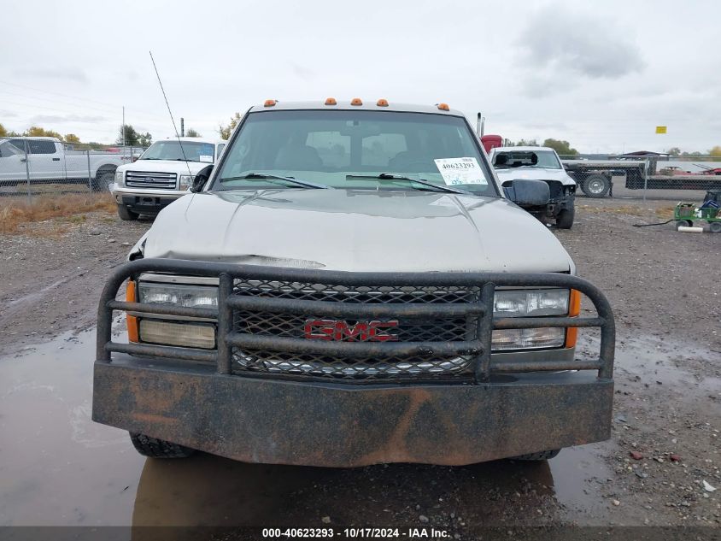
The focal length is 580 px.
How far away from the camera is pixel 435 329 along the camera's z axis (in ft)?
7.41

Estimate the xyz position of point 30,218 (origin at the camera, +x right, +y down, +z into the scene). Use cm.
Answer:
(-690, -109, 1216)

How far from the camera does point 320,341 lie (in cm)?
211

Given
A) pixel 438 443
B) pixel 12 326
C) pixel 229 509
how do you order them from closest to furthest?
pixel 438 443, pixel 229 509, pixel 12 326

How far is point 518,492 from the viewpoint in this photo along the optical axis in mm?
2870

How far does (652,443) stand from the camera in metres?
3.39

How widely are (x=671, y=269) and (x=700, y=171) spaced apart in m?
15.8

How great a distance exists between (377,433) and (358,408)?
0.13 meters

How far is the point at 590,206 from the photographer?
60.4 ft

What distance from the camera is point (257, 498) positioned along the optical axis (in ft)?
9.08

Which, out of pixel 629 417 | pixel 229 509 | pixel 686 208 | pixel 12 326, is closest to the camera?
pixel 229 509

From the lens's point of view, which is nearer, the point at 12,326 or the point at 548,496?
the point at 548,496

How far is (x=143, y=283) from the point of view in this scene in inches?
95.2

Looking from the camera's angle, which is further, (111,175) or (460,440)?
(111,175)

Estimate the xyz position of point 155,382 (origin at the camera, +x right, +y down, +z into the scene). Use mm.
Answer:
(-785, 428, 2224)

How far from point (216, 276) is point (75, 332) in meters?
3.53

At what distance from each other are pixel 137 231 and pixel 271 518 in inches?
381

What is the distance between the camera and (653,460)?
3.21m

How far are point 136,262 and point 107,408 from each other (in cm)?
58

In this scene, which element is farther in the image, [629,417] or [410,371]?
[629,417]

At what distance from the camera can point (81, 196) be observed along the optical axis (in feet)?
52.2

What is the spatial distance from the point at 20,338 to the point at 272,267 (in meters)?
3.78

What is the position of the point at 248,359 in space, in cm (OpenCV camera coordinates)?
(-43, 34, 225)
